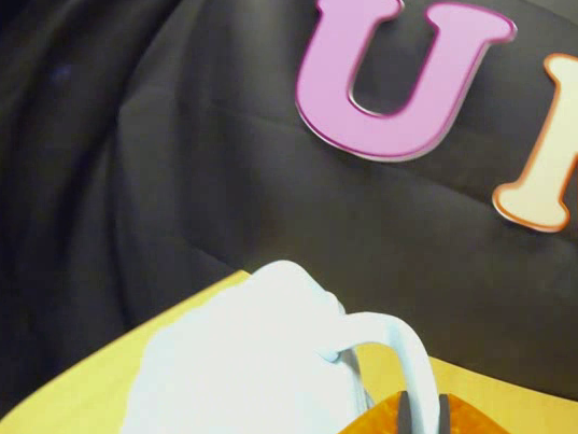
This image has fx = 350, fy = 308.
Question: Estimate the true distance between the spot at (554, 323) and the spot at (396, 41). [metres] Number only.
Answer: 0.561

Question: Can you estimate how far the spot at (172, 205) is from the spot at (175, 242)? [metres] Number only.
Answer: 0.099

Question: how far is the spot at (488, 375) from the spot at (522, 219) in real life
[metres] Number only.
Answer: 0.336

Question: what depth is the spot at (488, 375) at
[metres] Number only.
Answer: 0.472

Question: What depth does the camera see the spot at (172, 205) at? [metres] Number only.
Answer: 0.772

